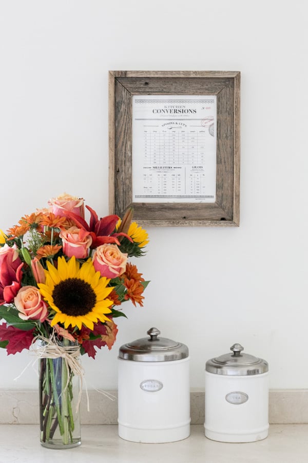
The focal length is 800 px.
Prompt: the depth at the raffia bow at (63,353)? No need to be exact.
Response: Estimated at 162 centimetres.

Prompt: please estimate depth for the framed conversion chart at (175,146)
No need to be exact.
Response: About 184 centimetres.

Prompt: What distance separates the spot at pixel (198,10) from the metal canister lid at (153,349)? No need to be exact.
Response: Somewhere around 78 centimetres.

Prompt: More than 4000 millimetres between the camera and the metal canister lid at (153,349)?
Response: No.

